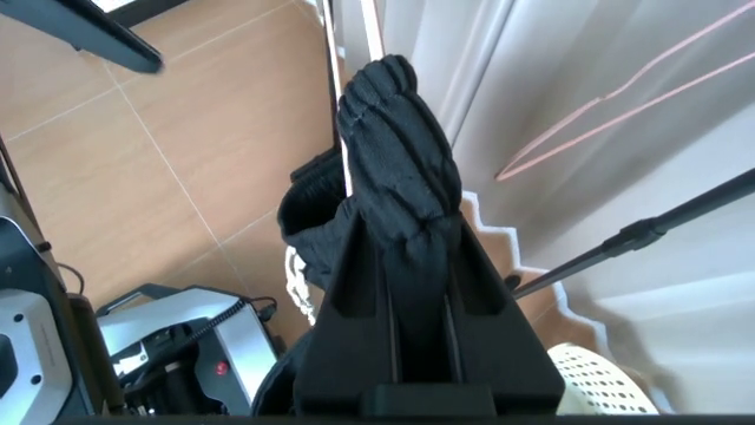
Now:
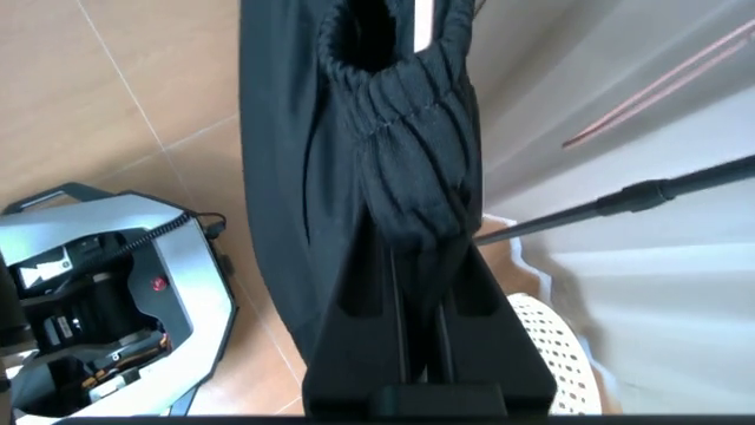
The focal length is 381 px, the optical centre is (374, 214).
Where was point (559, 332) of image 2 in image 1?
[620, 382]
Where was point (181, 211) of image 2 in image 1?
[237, 299]
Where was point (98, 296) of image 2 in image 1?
[170, 385]
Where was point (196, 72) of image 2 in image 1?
[243, 175]
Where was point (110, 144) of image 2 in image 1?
[175, 246]
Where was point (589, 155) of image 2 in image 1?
[605, 199]
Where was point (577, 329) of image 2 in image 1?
[648, 381]
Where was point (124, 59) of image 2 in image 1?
[184, 173]
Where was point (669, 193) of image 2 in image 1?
[659, 229]
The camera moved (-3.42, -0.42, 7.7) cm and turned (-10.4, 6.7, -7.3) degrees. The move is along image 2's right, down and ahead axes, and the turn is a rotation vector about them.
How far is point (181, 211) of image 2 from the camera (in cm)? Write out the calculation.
In image 1: (237, 299)
Lens distortion: small
Without the rotation = (237, 299) rotated by (10.4, -6.7, 7.3) degrees = (182, 210)
Shift in x = 182 - 181 = 1 px, too small to triangulate
Depth ≈ 86.7 cm
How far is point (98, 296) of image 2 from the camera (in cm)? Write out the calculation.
In image 1: (170, 385)
Lens distortion: small
Without the rotation = (170, 385) rotated by (10.4, -6.7, 7.3) degrees = (106, 287)
Shift in y = 287 - 296 = -9 px, too small to triangulate
Depth ≈ 83.7 cm
